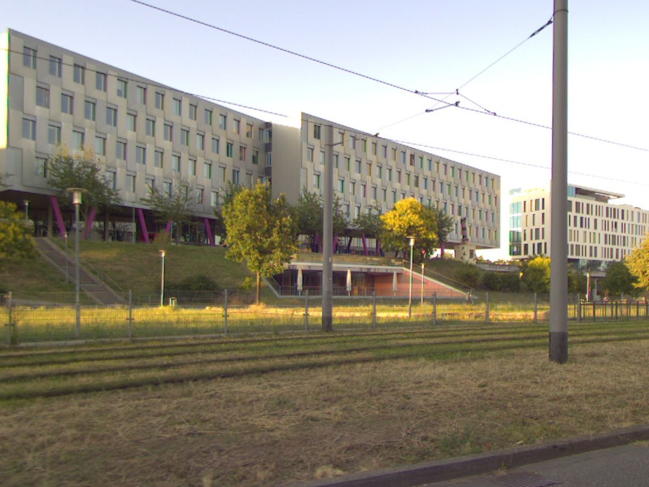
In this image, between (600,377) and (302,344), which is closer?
(600,377)

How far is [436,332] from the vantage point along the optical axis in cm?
1489

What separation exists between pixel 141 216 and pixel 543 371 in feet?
230

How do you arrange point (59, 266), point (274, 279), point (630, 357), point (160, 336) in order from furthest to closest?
point (274, 279) → point (59, 266) → point (160, 336) → point (630, 357)

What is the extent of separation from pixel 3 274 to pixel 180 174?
25.7m

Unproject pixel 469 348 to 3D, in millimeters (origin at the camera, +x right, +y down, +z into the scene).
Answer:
(2949, 2046, 11069)

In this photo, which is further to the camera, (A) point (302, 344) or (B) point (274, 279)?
(B) point (274, 279)

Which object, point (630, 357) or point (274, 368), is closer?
point (274, 368)

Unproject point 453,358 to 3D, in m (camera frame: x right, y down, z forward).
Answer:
(2.35, 2.01, 9.87)

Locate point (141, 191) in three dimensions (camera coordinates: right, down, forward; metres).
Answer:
(-23.31, -6.20, 72.89)

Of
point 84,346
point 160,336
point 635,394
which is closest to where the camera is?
point 635,394

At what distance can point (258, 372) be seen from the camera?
8498 millimetres

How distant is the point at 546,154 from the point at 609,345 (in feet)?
14.0

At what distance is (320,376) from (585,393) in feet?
11.8

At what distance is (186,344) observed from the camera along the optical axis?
40.3 feet

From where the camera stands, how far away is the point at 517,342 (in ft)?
40.0

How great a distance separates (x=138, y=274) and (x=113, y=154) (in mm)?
23063

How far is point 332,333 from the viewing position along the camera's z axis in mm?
14656

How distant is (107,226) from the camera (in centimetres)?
7888

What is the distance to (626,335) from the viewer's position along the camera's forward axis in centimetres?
1412

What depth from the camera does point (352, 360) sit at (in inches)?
379

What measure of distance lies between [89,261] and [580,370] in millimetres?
51634

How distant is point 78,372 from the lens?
334 inches
